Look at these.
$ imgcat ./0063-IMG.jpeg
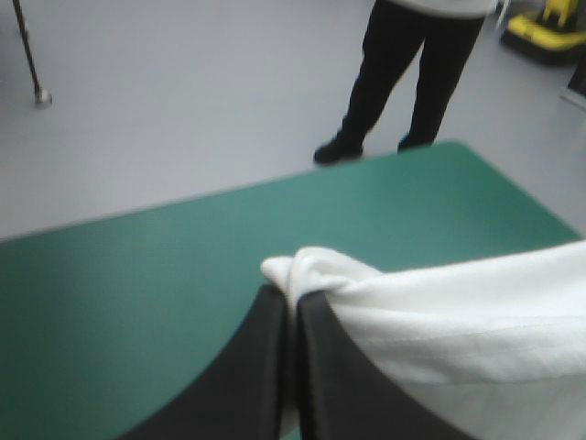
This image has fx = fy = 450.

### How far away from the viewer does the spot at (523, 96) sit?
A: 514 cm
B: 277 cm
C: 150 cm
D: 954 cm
B: 277 cm

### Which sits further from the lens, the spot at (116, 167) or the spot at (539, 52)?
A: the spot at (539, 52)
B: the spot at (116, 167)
A: the spot at (539, 52)

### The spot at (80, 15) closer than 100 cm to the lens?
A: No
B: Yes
A: No

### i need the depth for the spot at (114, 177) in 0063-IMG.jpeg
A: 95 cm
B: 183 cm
B: 183 cm

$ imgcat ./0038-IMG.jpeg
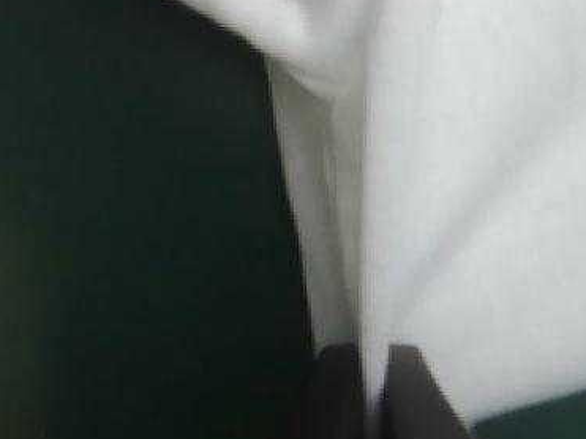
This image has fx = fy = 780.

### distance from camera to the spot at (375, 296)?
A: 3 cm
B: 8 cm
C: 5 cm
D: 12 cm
D: 12 cm

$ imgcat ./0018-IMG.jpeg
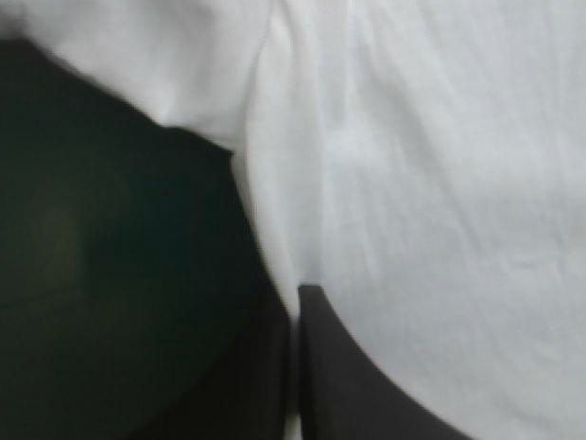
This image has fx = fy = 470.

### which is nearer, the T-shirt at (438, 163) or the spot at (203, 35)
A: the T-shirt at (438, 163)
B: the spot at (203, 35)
B: the spot at (203, 35)

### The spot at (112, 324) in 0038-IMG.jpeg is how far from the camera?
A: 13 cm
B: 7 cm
A: 13 cm

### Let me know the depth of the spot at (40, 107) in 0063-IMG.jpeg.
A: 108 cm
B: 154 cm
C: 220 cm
C: 220 cm

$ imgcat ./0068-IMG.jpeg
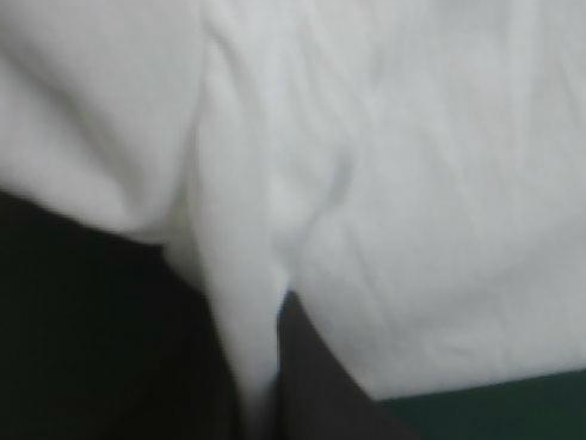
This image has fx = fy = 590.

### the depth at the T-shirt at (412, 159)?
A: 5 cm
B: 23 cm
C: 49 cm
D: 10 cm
D: 10 cm

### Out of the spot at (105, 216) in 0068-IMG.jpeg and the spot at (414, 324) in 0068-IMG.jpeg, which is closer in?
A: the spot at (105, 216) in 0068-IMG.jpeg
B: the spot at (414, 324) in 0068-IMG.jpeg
A: the spot at (105, 216) in 0068-IMG.jpeg

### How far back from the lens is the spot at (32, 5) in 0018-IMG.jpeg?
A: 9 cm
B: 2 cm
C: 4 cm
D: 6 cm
A: 9 cm

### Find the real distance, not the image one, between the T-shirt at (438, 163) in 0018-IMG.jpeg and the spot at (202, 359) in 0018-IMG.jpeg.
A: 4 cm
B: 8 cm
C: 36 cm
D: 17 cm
B: 8 cm

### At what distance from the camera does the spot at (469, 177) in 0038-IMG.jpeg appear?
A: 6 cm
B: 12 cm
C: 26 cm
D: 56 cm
B: 12 cm

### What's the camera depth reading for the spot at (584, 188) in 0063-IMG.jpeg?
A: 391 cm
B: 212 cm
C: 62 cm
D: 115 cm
B: 212 cm

